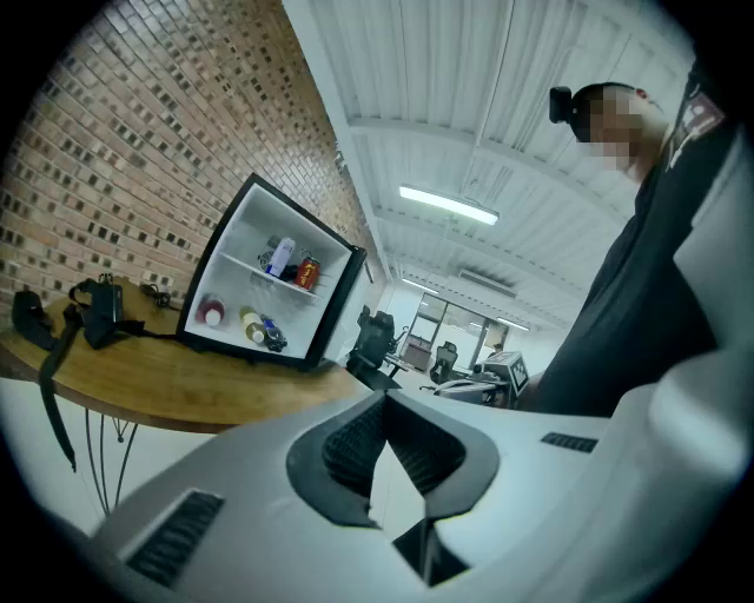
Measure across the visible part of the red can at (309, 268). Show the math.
Physical size ~ 11.4 cm
Edges: (300, 286), (314, 259)
Apparent size = sqrt((314 - 300)**2 + (286 - 259)**2) = 30 px
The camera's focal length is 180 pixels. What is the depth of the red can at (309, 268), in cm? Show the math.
Distance from the camera = focal length * physical size / apparent size = 180 * 11.4 / 30 = 68.4 cm
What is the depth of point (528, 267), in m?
2.84
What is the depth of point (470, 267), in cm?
401.7
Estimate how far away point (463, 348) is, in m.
4.91
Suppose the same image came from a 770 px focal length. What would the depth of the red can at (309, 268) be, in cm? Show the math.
Distance from the camera = focal length * physical size / apparent size = 770 * 11.4 / 30 = 292.6 cm
